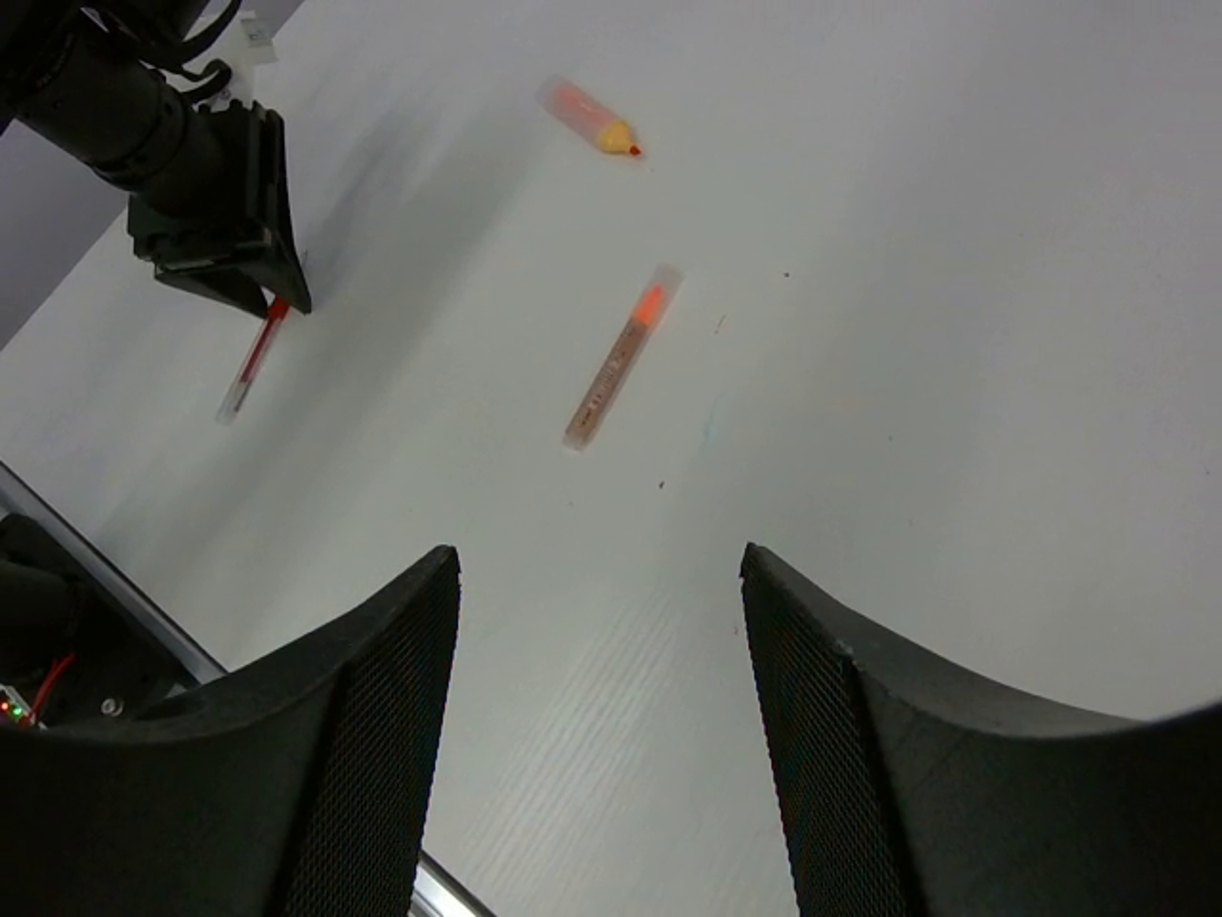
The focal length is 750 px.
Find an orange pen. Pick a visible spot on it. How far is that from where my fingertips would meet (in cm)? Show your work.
Where the fingertips would meet: pixel (597, 565), depth ≈ 14.9 cm
Orange pen: pixel (659, 291), depth ≈ 42.7 cm
Forward = object depth − fingertip depth = 42.7 − 14.9 = 27.8 cm
Right of the fingertips ≈ 3.2 cm
Down from the fingertips ≈ -11.7 cm
Distance = √(forward² + right² + down²) = √(27.8² + 3.2² + (-11.7)²) = 30.3 cm
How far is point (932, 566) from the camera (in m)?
0.329
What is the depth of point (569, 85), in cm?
51.6
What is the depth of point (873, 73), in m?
0.446
